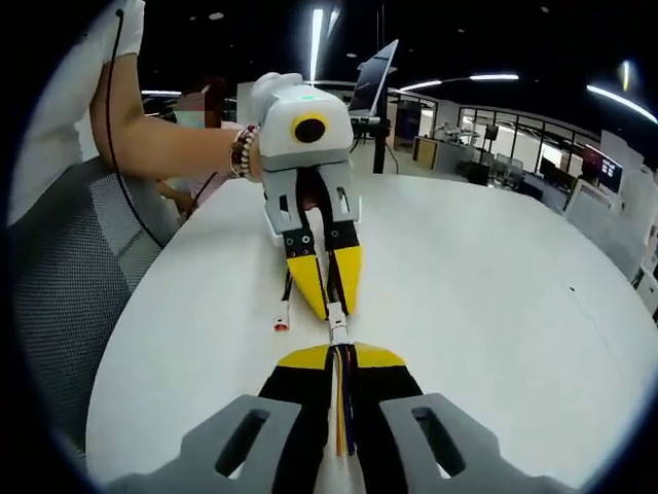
The distance from the camera to pixel <460, 310> is seventeen centimetres.
In camera coordinates, pixel <342, 344> has a depth of thirteen centimetres.
In this image, the depth of pixel <402, 98> is roughly four hundred eighty-two centimetres.
The camera's distance to pixel <482, 178> comes out to three hundred sixty-eight centimetres.
Taking depth into account, pixel <255, 129> and pixel <342, 344> are twenty-three centimetres apart.
